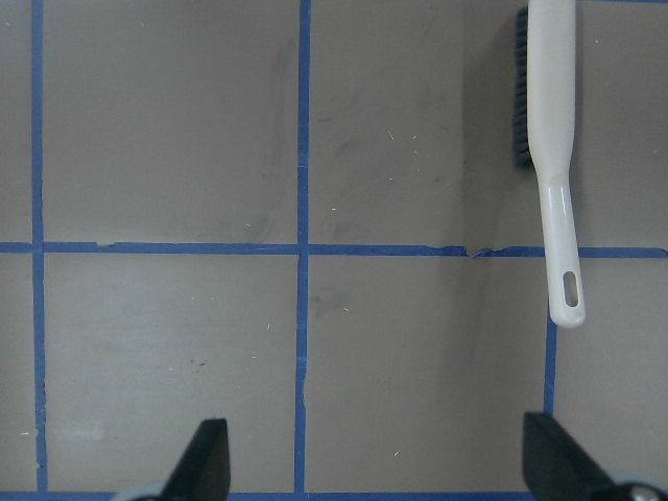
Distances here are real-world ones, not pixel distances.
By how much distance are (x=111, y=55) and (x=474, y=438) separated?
19.38 inches

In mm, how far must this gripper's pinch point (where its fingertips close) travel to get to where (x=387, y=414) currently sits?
321

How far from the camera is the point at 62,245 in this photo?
1.462 feet

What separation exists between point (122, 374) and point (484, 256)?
358 millimetres

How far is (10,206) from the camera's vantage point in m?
0.442

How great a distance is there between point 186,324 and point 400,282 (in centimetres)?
20.4

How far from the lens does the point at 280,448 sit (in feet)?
1.519

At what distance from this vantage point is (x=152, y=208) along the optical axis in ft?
1.462

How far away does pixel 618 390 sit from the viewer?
467mm

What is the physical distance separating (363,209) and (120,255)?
229 millimetres

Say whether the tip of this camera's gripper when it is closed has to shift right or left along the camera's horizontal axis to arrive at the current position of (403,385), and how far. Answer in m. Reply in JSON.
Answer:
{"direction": "right", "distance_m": 0.053}

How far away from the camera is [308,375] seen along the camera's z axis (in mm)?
459

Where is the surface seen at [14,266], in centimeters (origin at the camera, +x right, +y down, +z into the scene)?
(-29.7, 1.3, 44.6)

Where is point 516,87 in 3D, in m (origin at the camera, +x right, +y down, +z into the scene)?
(0.166, -0.152, 0.446)

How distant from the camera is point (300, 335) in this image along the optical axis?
457 mm

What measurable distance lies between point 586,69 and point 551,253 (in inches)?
7.51

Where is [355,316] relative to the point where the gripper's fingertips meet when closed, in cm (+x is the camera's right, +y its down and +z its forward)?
(0.7, 0.3, 29.6)

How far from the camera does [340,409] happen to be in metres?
0.462

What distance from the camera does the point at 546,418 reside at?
139 mm

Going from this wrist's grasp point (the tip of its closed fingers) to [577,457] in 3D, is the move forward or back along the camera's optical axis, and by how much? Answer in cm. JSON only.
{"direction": "back", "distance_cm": 4.3}

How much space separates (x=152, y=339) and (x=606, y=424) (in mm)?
443

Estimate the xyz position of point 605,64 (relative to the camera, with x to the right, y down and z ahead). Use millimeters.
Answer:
(250, -174, 447)
